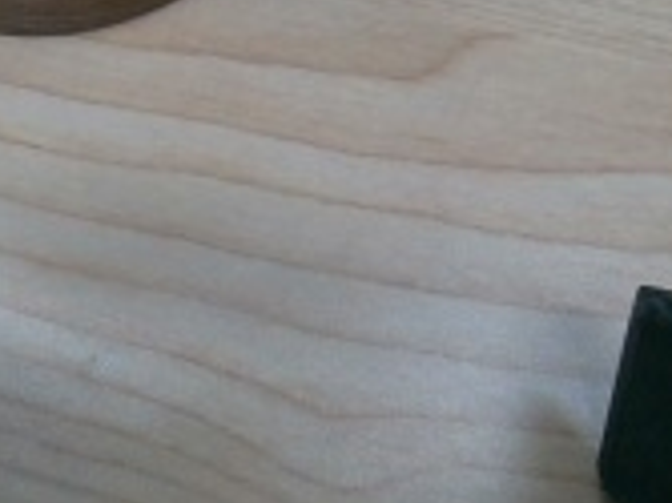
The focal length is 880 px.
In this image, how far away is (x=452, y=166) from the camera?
12.7 centimetres

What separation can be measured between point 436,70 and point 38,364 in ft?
0.239

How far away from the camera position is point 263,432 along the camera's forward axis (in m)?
0.103

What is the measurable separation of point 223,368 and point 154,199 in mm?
26

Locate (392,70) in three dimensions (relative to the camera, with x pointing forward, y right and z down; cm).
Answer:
(13.5, 0.8, -2.7)

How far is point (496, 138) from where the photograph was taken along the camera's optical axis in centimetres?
13.1

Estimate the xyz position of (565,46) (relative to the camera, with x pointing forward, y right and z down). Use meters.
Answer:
(0.142, 0.033, -0.031)

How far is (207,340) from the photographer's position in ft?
0.354

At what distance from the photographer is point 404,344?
11.2 cm

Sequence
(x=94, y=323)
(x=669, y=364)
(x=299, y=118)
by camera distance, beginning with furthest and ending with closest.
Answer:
(x=299, y=118)
(x=94, y=323)
(x=669, y=364)

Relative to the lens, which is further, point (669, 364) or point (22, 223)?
point (22, 223)

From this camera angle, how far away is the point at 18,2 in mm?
122

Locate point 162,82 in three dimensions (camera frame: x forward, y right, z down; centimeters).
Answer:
(12.8, -2.6, -2.5)

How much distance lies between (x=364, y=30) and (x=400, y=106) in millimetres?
15

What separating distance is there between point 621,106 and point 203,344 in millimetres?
72

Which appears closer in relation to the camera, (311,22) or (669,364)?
(669,364)

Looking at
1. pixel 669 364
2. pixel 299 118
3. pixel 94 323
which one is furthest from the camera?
pixel 299 118

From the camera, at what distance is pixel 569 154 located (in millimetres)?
132

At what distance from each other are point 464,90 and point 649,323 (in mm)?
56

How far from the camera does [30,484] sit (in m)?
0.095

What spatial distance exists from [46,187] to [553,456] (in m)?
0.073

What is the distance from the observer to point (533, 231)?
0.407 feet
